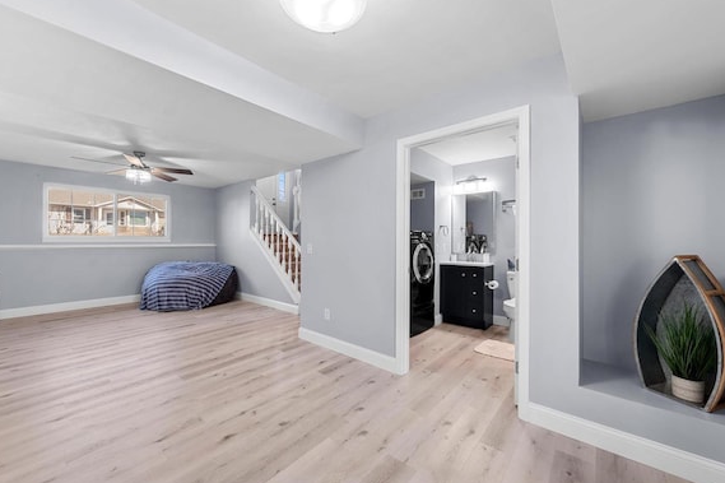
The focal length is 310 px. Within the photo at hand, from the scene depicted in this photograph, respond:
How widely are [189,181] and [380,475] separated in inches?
233

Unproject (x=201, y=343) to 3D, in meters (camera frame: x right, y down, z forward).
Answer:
(-1.80, 1.14, 3.42)

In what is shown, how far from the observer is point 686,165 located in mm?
1968

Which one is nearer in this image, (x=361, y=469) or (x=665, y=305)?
(x=361, y=469)

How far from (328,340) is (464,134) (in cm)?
241

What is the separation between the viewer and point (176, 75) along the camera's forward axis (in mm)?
1693

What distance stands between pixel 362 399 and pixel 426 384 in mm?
571

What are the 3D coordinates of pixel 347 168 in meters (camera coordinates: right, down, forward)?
(-0.16, -0.74, 3.15)

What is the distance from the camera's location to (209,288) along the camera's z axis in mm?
5251

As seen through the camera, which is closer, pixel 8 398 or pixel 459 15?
pixel 459 15

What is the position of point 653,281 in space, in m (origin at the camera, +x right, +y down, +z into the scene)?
(1.79, 0.24, 1.92)

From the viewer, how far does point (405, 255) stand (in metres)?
2.72

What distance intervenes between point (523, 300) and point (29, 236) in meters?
6.58

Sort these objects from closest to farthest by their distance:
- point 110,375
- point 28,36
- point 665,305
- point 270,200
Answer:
point 28,36, point 665,305, point 110,375, point 270,200

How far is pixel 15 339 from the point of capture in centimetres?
342

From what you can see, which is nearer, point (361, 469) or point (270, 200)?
point (361, 469)

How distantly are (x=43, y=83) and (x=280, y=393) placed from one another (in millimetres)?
2468

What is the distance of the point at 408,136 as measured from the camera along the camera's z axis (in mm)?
2636

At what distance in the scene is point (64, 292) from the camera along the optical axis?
4819mm

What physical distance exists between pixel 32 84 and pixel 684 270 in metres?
3.82

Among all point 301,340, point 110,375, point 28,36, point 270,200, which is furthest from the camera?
point 270,200

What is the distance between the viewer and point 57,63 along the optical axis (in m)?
1.56

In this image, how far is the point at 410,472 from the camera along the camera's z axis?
155 cm
